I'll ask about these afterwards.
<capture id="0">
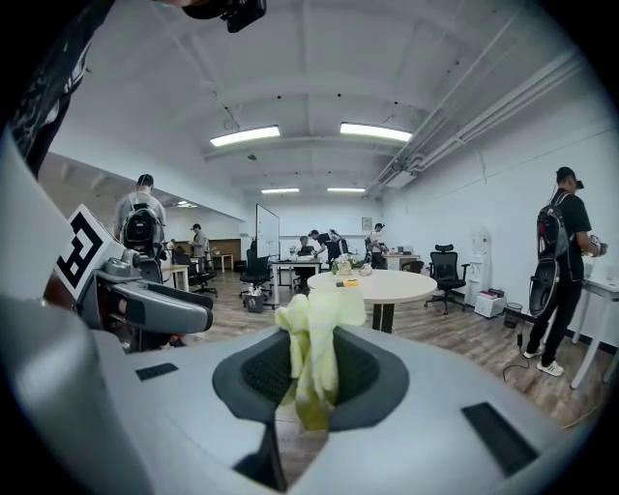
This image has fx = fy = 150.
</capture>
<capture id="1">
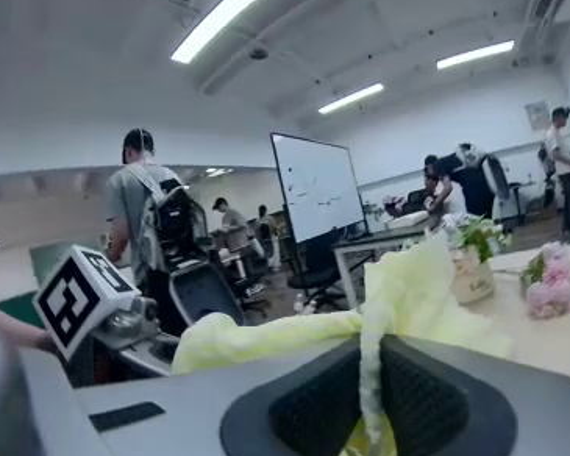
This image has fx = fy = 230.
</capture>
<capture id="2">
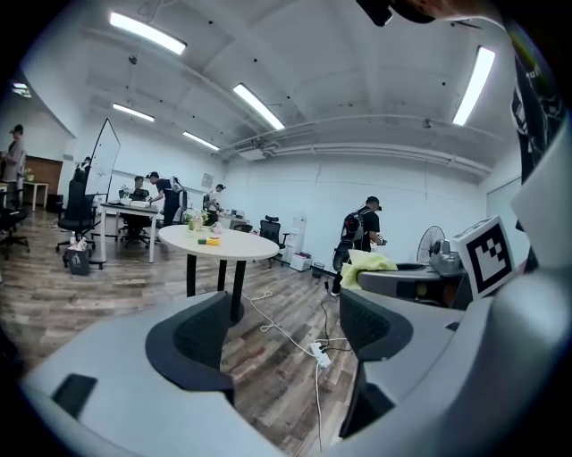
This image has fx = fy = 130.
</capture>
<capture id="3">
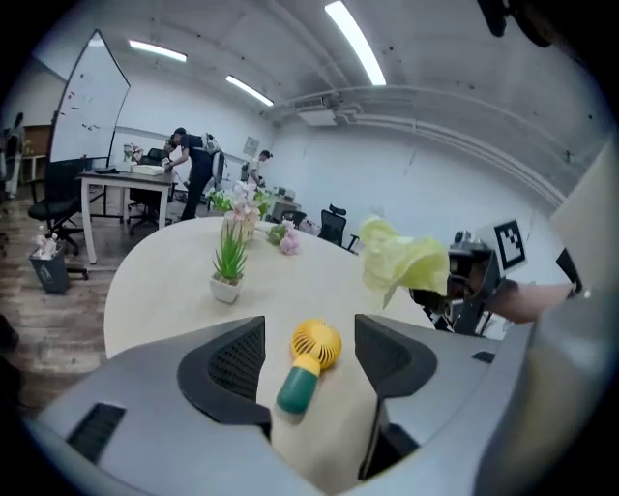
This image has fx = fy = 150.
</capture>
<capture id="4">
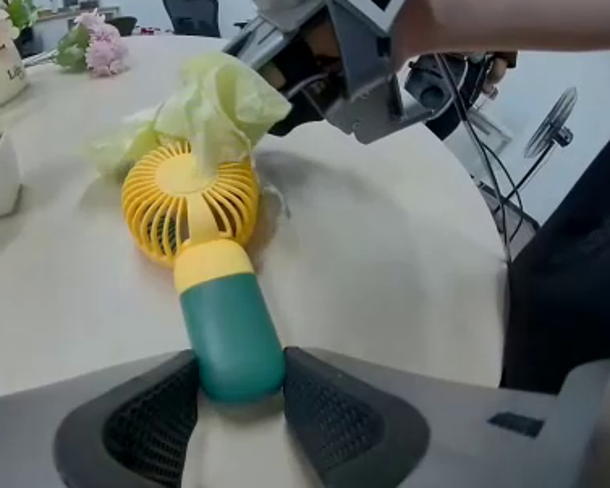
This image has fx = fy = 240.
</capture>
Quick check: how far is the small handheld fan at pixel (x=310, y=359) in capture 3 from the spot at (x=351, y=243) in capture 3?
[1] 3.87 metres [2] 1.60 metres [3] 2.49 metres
[3] 2.49 metres
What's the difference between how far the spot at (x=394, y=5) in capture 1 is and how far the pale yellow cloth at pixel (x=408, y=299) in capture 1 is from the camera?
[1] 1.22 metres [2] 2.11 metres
[2] 2.11 metres
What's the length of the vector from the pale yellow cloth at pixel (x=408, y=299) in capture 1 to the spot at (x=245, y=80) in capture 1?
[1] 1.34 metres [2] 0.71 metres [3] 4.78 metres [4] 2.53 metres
[3] 4.78 metres
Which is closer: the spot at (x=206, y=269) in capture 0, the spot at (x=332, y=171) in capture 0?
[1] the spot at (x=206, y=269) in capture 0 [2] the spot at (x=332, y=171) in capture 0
[1] the spot at (x=206, y=269) in capture 0
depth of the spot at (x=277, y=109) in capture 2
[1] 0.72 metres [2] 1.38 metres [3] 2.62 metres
[3] 2.62 metres
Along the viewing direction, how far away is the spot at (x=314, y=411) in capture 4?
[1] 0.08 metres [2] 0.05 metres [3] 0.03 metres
[1] 0.08 metres
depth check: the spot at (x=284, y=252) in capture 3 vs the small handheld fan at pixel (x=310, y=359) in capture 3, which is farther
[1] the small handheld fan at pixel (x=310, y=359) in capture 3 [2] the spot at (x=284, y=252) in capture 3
[2] the spot at (x=284, y=252) in capture 3
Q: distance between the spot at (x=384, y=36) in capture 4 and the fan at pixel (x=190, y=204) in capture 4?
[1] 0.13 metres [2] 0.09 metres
[1] 0.13 metres
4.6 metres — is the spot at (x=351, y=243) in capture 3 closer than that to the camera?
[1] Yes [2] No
[1] Yes
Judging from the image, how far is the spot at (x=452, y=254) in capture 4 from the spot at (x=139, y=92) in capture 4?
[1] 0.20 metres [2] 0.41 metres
[2] 0.41 metres
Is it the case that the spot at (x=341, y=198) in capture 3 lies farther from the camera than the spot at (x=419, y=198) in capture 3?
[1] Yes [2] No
[1] Yes
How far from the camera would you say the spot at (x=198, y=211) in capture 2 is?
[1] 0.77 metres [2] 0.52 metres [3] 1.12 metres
[3] 1.12 metres
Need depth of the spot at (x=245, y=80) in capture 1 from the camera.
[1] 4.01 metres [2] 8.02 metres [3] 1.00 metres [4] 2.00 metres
[1] 4.01 metres
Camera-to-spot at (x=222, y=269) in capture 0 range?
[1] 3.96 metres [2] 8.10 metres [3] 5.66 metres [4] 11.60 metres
[3] 5.66 metres
